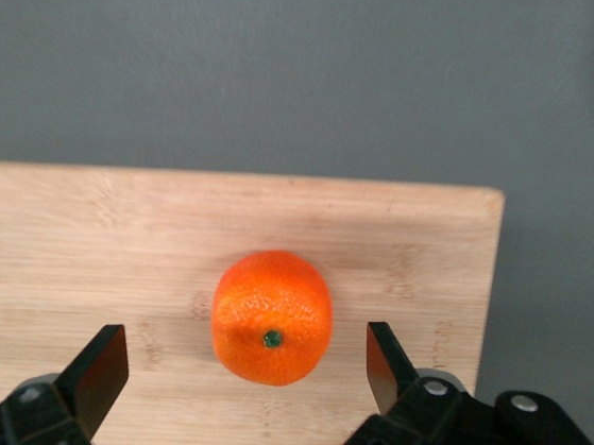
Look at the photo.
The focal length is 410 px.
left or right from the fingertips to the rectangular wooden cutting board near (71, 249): Left
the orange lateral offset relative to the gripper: 0.9 cm to the right
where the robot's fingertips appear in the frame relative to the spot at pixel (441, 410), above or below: Above
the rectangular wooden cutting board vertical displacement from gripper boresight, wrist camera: 2.1 cm up
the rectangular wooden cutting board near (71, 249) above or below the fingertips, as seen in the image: Above
